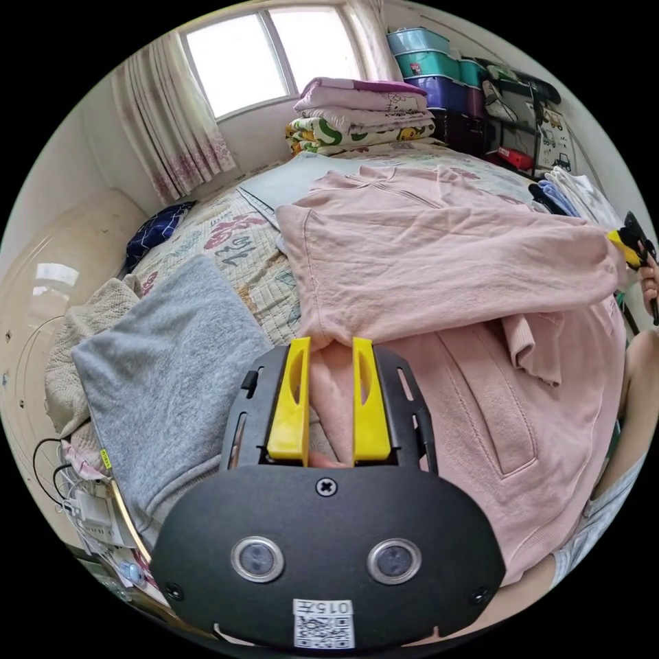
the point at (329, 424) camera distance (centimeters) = 20.7
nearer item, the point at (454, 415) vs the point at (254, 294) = point at (454, 415)
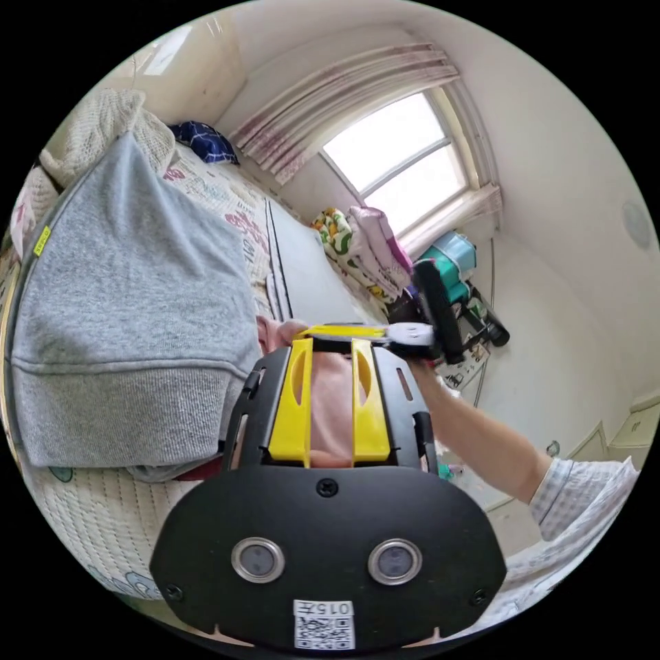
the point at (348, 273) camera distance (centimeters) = 206.1
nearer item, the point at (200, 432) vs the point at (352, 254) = point at (200, 432)
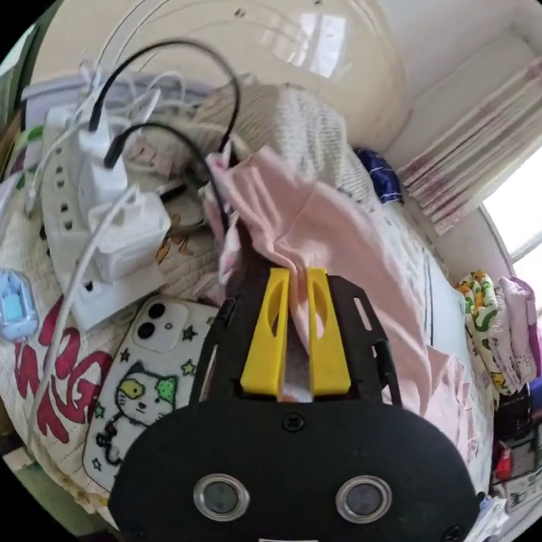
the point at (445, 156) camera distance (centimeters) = 144.1
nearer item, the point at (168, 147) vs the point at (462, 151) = point at (168, 147)
